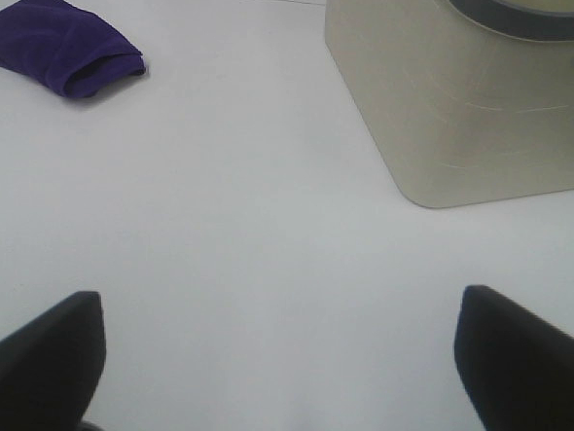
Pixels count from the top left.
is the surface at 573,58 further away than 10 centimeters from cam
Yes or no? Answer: yes
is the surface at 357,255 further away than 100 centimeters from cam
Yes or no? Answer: no
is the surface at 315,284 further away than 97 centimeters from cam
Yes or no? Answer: no
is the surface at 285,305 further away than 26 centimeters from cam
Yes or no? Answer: yes
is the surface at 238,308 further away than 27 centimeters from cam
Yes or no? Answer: yes
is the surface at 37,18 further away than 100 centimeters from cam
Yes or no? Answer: no
